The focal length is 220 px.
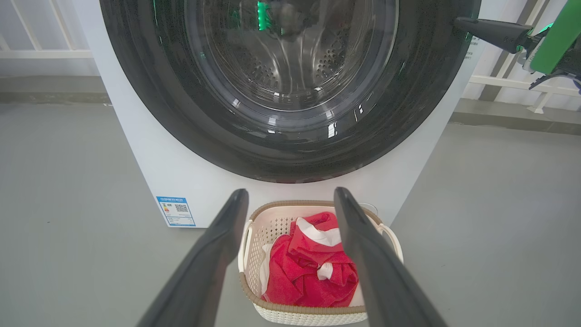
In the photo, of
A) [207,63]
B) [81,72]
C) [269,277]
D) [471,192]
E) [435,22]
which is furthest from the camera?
[81,72]

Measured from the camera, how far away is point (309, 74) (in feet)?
1.275

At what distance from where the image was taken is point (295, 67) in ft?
1.260

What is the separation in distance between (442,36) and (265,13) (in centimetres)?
25.2

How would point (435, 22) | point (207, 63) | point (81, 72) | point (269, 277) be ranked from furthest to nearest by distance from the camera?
1. point (81, 72)
2. point (269, 277)
3. point (207, 63)
4. point (435, 22)

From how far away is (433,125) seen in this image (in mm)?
413

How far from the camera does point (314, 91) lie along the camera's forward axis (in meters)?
0.407

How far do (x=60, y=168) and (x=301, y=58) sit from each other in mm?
995

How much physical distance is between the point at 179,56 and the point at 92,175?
2.396ft

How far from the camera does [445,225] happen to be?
27.21 inches

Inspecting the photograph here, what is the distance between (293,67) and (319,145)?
142 mm

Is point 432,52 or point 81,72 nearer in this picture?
point 432,52

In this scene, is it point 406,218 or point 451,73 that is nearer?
point 451,73

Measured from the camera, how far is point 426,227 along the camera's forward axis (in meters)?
0.681

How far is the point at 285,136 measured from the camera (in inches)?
16.47

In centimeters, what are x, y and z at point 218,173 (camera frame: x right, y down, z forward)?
(-15.9, -0.4, 47.4)

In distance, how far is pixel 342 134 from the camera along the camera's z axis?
396 mm

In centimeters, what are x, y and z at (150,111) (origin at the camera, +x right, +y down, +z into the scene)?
(-23.3, -10.6, 35.6)

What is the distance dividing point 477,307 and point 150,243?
2.714 ft

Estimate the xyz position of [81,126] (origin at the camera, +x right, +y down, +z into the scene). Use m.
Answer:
(-1.034, -0.244, 1.036)

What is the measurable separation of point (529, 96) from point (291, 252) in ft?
6.431

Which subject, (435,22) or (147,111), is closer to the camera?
(435,22)

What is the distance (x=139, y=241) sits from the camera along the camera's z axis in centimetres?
58.3
